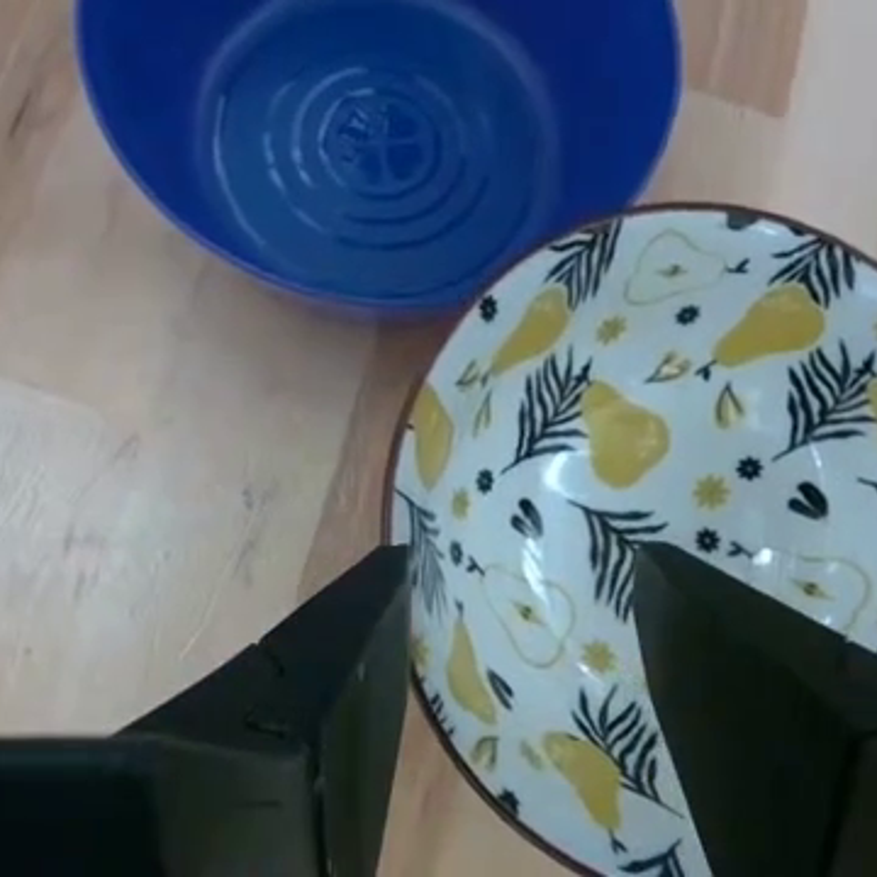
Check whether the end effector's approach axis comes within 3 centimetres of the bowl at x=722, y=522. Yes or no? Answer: No.
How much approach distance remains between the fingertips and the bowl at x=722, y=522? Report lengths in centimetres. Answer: About 6.8 centimetres.
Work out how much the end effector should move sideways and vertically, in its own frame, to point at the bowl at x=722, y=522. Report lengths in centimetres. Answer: 5.0 centimetres right, then 2.3 centimetres down.
